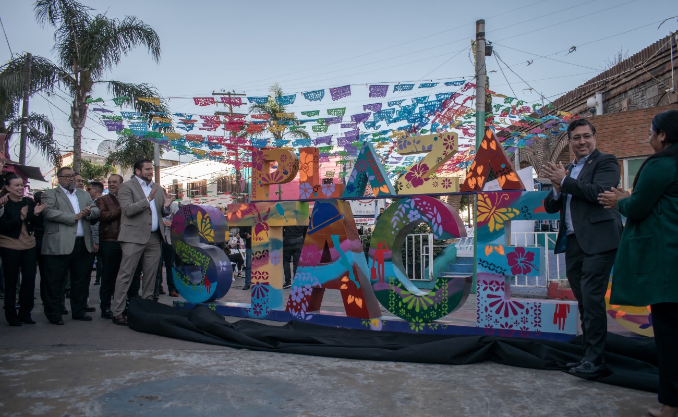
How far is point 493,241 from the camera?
16.3ft

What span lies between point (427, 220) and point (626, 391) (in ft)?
7.50

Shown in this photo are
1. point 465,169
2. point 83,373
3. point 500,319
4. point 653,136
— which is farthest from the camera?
point 465,169

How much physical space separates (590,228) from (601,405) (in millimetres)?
1302

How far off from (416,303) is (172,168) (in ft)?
109

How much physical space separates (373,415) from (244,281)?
826 cm

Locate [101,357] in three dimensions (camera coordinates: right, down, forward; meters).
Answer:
(-2.10, 1.32, 4.50)

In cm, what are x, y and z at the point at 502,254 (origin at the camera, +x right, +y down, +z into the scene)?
(155, 44, 483)

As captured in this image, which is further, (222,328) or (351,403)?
(222,328)

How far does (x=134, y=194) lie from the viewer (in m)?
6.27

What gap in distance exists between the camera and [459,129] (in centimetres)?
1236

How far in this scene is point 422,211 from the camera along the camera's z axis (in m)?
5.21

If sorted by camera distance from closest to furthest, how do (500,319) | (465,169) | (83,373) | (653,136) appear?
(653,136) < (83,373) < (500,319) < (465,169)

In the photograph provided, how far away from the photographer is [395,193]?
18.0ft

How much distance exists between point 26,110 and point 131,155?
598cm

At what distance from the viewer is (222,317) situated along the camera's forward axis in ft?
19.8

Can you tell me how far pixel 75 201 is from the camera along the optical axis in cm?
640

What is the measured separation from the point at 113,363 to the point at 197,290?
87.9 inches

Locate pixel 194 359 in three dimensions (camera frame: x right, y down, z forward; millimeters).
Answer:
(-1267, 1331, 4480)

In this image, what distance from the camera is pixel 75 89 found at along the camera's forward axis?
13945 millimetres

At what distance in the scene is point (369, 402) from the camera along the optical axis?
3414 mm

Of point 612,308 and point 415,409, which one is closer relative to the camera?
point 415,409

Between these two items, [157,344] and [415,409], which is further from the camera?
[157,344]
